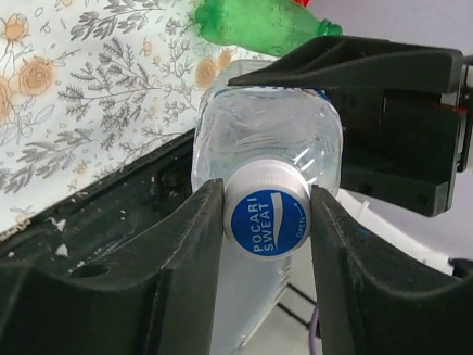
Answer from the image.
1. Distance from the end of the fingers to the floral table cover at x=69, y=71, please. Tell me briefly.
10.5 inches, roughly.
